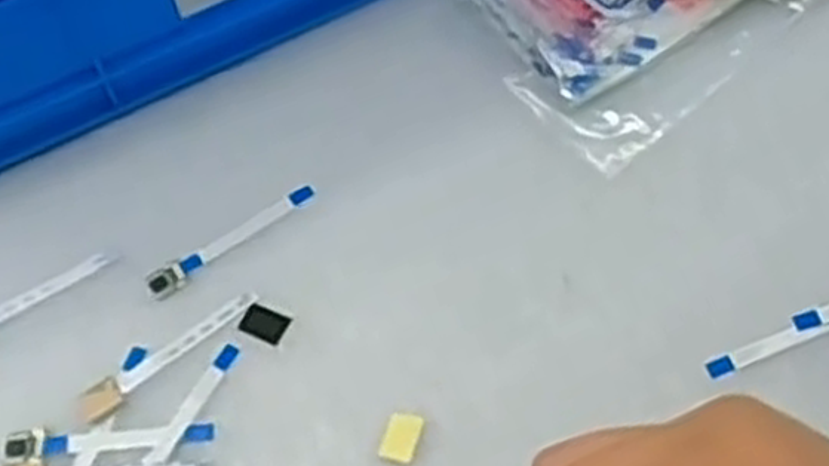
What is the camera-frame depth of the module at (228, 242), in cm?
36.5
